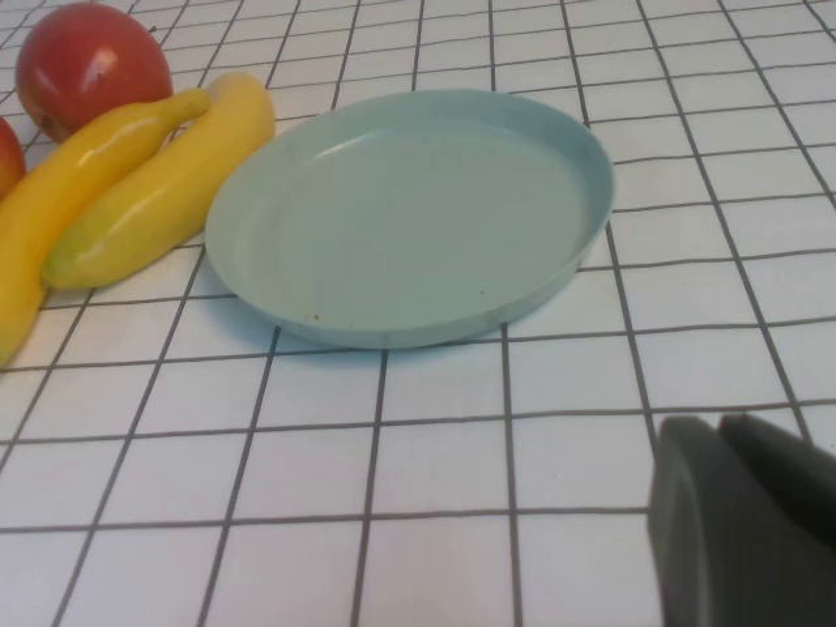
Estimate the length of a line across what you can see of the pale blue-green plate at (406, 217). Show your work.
Physical size ≈ 18.2 cm
Edges: (208, 249), (613, 191)
Size in pixels = √((613 - 208)² + (249 - 191)²) = 409 px
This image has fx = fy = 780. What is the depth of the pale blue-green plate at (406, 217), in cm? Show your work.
Depth = focal length · physical size / size in pixels = 780 · 18.2 / 409 = 34.7 cm
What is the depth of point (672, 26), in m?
0.494
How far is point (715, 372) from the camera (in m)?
0.289
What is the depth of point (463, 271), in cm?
34.3
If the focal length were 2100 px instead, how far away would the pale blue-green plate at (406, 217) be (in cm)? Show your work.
Depth = focal length · physical size / size in pixels = 2100 · 18.2 / 409 = 93.4 cm
